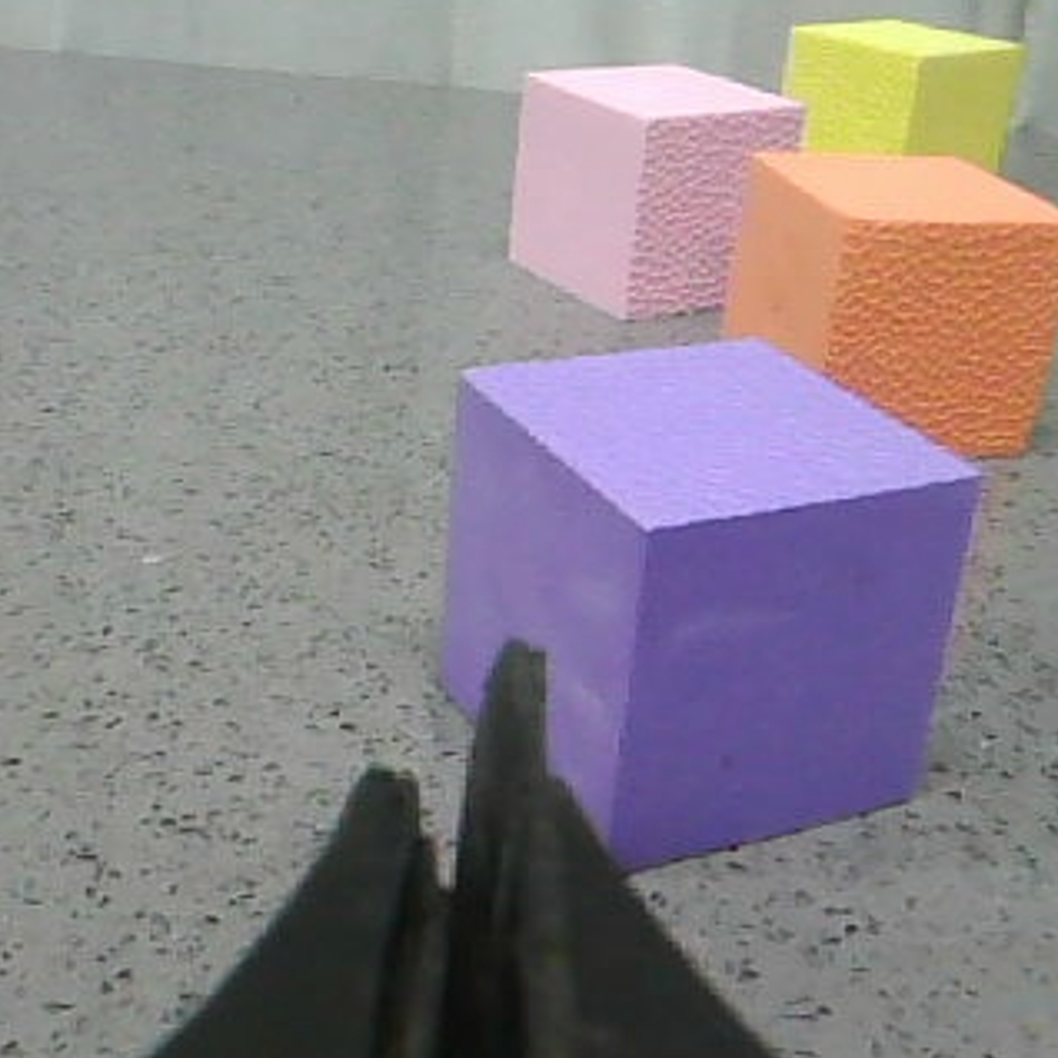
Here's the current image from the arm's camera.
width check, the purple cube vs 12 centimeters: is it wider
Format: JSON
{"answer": false}
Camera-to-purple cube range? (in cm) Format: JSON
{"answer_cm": 22.6}
